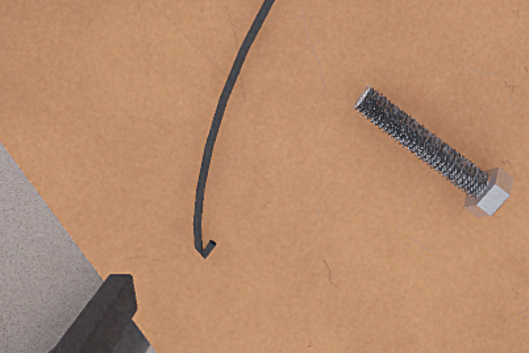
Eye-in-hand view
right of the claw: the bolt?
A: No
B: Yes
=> B: Yes
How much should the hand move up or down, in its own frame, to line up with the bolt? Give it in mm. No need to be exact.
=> up by 7 mm
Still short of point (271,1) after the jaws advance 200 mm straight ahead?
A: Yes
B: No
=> B: No
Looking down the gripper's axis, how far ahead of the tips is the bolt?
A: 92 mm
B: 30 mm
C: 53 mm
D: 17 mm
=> A: 92 mm
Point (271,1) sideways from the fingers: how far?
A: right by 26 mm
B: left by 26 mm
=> B: left by 26 mm
